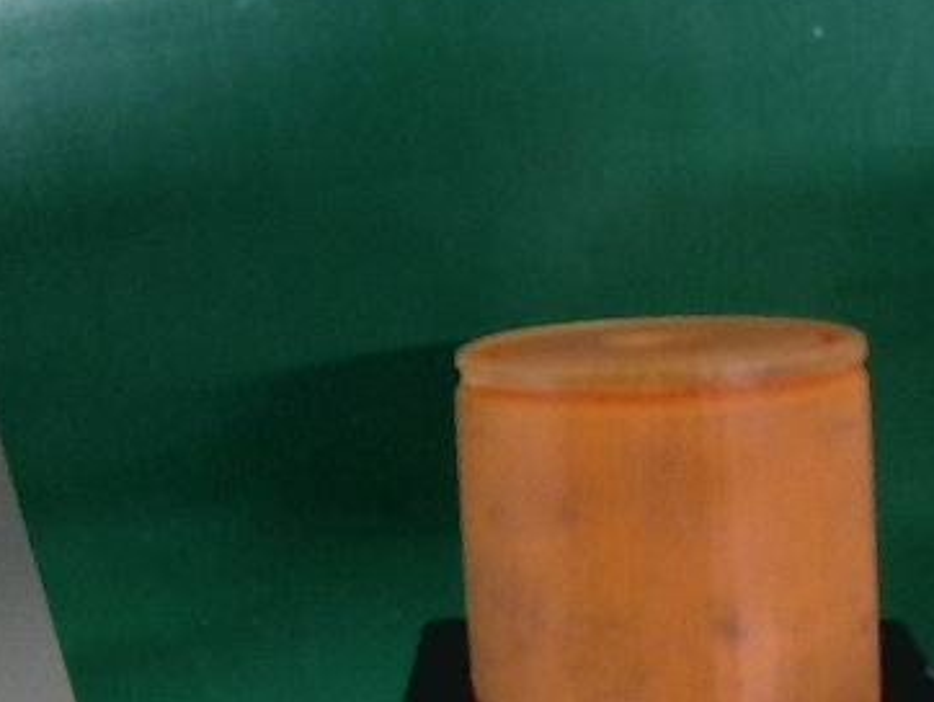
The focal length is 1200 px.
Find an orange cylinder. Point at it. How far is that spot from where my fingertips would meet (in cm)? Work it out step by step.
Where the fingertips would meet: pixel (662, 686), depth ≈ 16.0 cm
Orange cylinder: pixel (669, 471), depth ≈ 11.9 cm
Forward = object depth - fingertip depth = 11.9 - 16.0 = -4.1 cm
Right of the fingertips ≈ -0.2 cm
Down from the fingertips ≈ -3.6 cm
Straight-line distance = √(forward² + right² + down²) = √((-4.1)² + (-0.2)² + (-3.6)²) = 5.5 cm
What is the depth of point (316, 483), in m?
0.183
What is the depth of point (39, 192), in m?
0.174
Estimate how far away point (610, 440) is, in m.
0.120
